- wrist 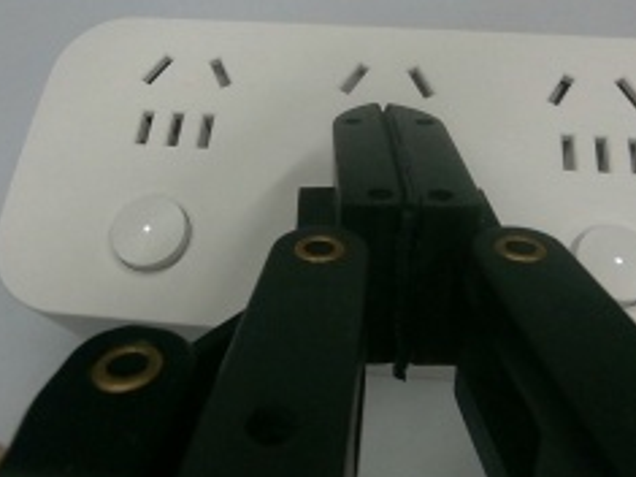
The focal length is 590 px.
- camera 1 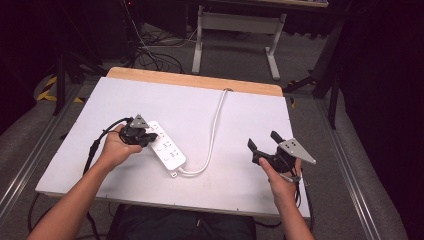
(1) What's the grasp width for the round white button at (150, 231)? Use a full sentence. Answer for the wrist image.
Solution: To grasp the round white button at (150, 231), the gripper must open about 1.4cm.
